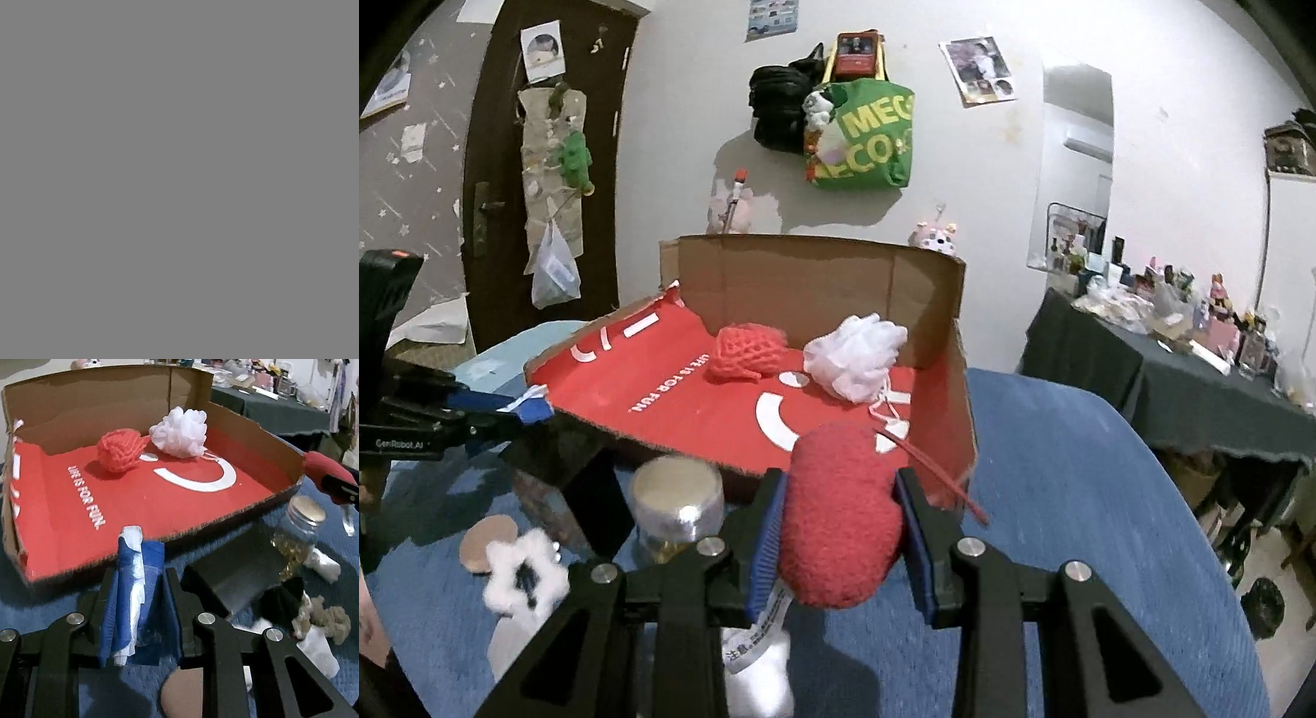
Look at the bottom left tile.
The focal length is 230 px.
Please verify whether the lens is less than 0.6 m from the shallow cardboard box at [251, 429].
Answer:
Yep.
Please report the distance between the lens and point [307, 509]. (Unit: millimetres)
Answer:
174 mm.
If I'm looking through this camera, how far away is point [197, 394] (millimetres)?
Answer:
382 mm.
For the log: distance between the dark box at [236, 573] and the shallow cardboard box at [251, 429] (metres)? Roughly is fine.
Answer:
0.29 m.
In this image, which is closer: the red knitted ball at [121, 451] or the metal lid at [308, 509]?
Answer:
The metal lid.
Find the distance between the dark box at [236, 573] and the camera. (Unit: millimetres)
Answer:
133 mm.
